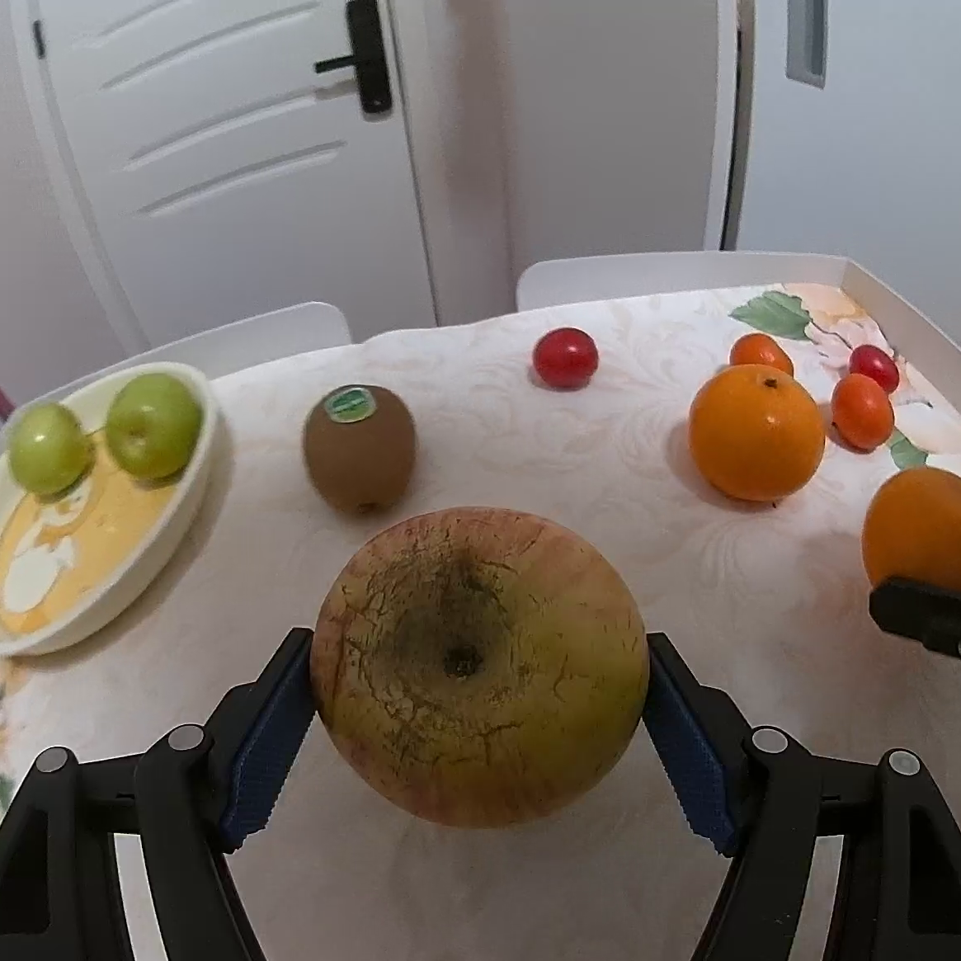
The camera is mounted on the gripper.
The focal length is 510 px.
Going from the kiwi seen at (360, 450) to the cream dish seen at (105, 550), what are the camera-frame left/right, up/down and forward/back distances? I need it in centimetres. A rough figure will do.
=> left by 14 centimeters, down by 4 centimeters, forward by 1 centimeter
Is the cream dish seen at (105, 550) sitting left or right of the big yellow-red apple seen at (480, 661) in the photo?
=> left
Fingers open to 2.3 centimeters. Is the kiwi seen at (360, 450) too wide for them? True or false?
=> true
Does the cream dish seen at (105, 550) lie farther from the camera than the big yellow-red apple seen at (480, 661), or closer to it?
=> farther
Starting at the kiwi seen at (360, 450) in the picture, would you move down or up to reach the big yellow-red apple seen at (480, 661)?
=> down
